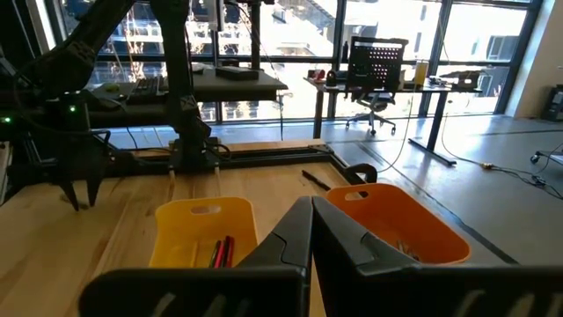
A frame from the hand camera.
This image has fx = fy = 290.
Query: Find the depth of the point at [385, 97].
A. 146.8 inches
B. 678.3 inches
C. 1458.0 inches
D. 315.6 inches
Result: A
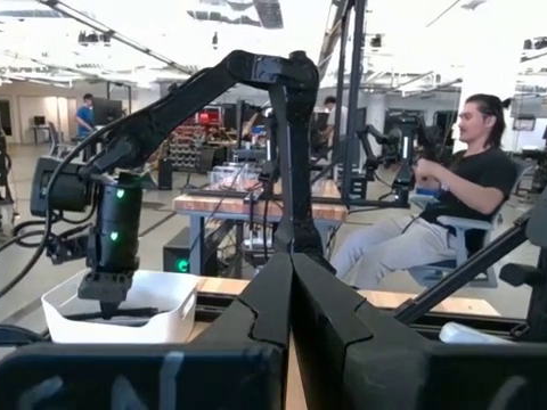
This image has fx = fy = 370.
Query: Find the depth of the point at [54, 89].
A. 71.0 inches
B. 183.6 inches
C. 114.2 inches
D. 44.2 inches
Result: B
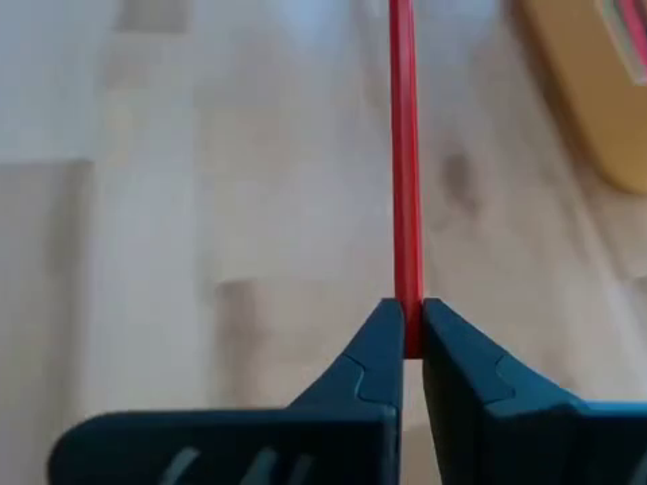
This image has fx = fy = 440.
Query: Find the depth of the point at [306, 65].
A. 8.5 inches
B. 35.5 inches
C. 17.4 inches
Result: A
